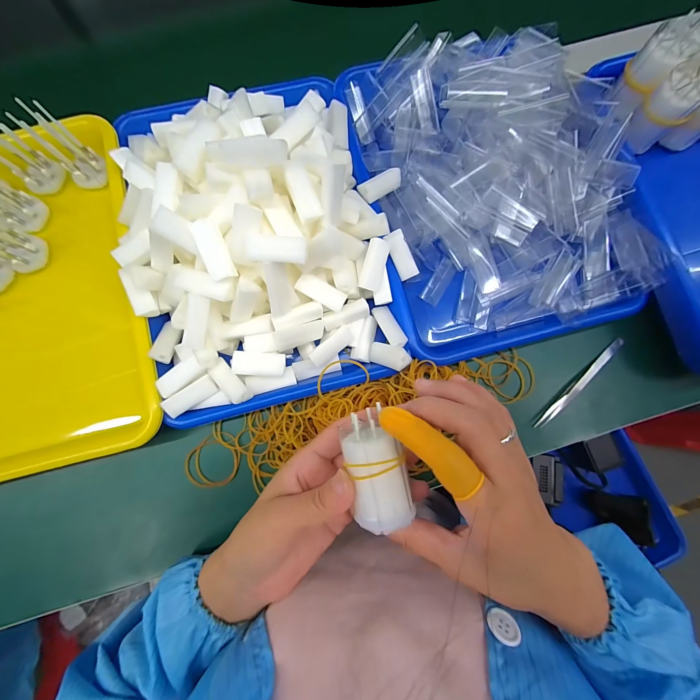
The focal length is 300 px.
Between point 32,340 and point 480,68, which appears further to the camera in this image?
point 32,340

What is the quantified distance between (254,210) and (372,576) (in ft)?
0.964

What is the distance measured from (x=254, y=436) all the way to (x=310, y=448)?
103 millimetres

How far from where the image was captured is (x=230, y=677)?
179 mm

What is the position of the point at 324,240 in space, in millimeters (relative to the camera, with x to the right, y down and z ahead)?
(-20, -86, 239)

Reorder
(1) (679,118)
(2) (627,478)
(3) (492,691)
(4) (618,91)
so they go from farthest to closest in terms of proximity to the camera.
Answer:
(2) (627,478), (4) (618,91), (1) (679,118), (3) (492,691)

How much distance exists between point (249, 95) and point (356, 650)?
459mm

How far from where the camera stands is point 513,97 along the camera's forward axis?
0.961 ft

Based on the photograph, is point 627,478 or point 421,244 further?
point 627,478

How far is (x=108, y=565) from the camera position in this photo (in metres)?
0.289

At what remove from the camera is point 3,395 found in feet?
1.111

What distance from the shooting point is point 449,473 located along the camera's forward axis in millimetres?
160

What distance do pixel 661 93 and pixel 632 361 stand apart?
25.0 centimetres

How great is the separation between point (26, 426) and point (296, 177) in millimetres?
431

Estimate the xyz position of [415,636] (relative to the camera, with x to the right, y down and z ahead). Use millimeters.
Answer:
(41, 178, 188)

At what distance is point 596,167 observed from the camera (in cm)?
29.0

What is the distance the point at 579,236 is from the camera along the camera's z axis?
305 mm

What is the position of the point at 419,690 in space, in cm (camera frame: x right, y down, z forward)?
(3.8, 18.8, 16.7)

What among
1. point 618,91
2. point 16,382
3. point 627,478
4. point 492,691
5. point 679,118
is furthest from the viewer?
point 627,478

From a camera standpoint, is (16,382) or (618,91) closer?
(618,91)

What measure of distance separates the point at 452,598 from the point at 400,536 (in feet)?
0.221

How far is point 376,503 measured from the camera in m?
0.178

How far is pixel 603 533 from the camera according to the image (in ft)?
0.869
